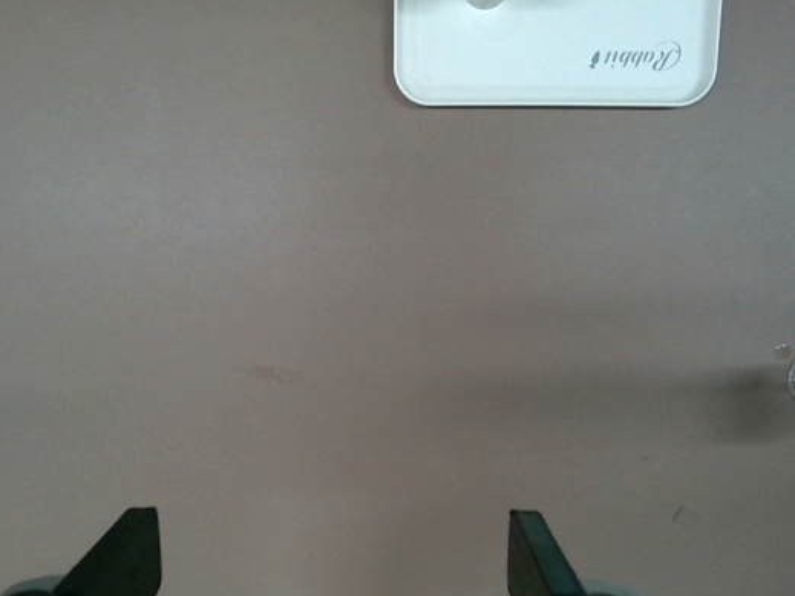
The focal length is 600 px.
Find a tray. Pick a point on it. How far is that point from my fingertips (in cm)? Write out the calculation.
Where the fingertips would meet: at (333, 546), depth: about 16.4 cm
Tray: at (556, 69), depth: about 57.0 cm
Forward = object depth - fingertip depth = 57.0 - 16.4 = 40.6 cm
Right of the fingertips: about 19.0 cm
Down from the fingertips: about -30.6 cm
Total distance = sqrt(forward^2 + right^2 + down^2) = sqrt(40.6^2 + 19.0^2 + (-30.6)^2) = 54.3 cm
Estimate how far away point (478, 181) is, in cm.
58.8
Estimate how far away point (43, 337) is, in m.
0.614
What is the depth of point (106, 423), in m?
0.627
